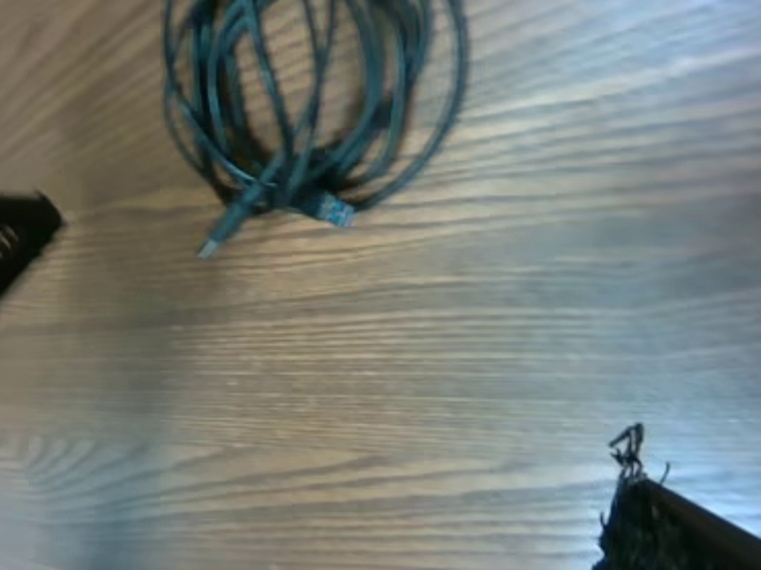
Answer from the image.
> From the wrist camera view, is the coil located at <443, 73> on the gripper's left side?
No
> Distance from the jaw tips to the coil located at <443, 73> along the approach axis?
Approximately 0.223 meters.
